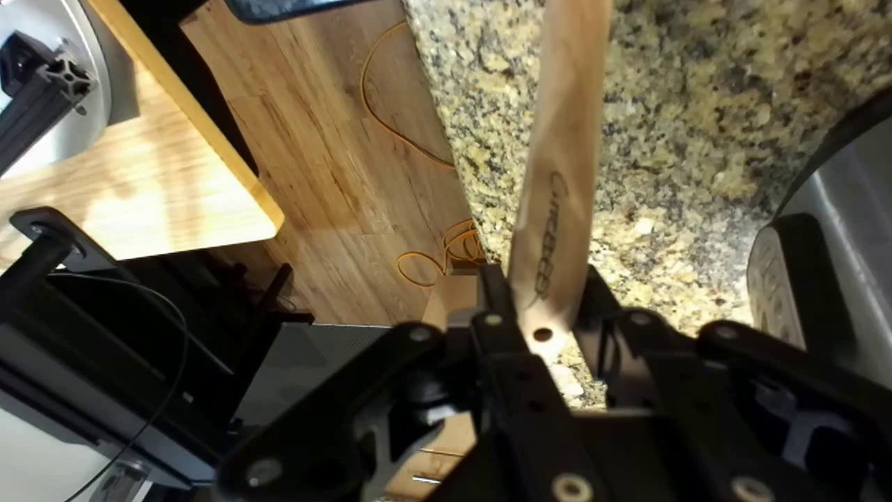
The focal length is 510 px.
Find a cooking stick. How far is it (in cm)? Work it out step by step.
Location: (557, 174)
Edges: (525, 173), (594, 182)
Size in the image = √((594 - 525)² + (182 - 173)²) = 70 px
Actual size ≈ 1.9 cm
Depth = focal length · actual size / size in the image = 510 · 1.9 / 70 = 13.8 cm
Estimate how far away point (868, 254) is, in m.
0.221
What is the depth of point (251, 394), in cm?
340.9
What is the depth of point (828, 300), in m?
0.228
